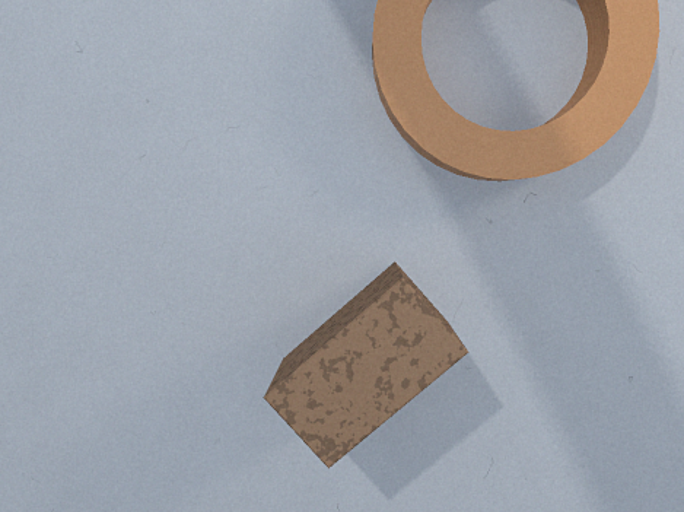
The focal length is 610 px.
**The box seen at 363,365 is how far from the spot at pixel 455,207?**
9.5 centimetres.

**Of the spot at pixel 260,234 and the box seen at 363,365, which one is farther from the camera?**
The spot at pixel 260,234.

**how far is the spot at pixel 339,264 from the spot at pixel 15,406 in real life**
17.6 centimetres.

